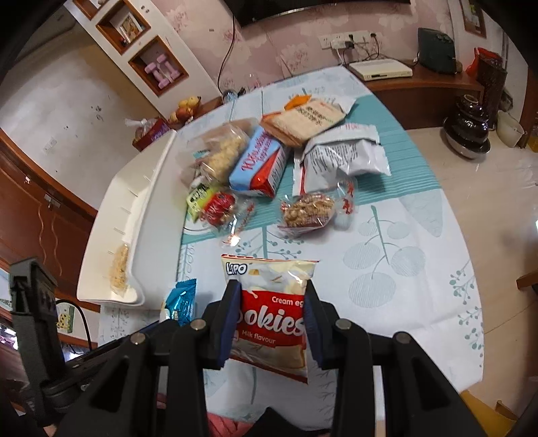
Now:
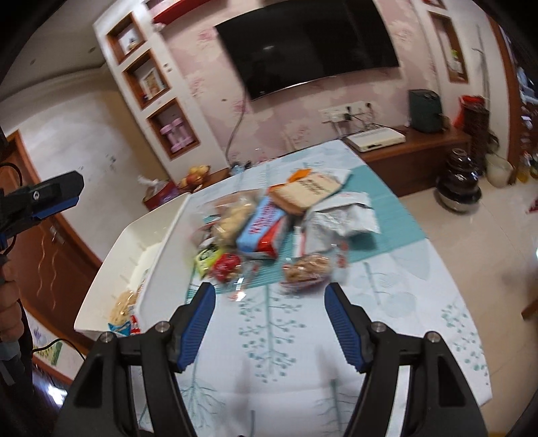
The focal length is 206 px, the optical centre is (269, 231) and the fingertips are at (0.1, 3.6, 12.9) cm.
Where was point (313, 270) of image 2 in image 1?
[315, 214]
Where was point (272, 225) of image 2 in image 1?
[267, 159]
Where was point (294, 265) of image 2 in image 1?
[293, 206]
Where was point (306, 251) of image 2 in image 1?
[307, 189]
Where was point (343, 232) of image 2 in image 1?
[348, 170]
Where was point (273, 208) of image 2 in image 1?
[268, 140]
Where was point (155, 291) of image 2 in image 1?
[147, 241]
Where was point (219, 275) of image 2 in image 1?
[212, 218]
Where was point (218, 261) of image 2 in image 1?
[210, 202]
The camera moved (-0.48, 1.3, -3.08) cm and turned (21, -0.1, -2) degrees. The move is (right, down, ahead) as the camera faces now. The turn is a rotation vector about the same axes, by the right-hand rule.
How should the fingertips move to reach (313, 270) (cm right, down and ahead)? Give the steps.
Same point in image 1: (315, 214)
Lens distortion: too large to triangulate
Depth ~ 21.8 cm
Right of the camera ~ 4.8 cm
Down from the camera ~ 4.3 cm
Offset = (right, down, depth) - fingertips = (4.8, 4.3, 21.8) - (0.1, 3.6, 12.9) = (4.7, 0.7, 8.9) cm
Between the fingers? no
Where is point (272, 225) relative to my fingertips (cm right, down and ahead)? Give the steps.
Same point in image 1: (267, 159)
Lens distortion: too large to triangulate
Depth ~ 28.8 cm
Right of the camera = (x - centre x) * depth / focal length = (272 - 269) * 28.8 / 206 = 0.4 cm
Down from the camera = (y - centre y) * depth / focal length = (225 - 231) * 28.8 / 206 = -0.8 cm
Offset = (right, down, depth) - fingertips = (0.4, -0.8, 28.8) - (0.1, 3.6, 12.9) = (0.3, -4.4, 15.9) cm
Between the fingers? no
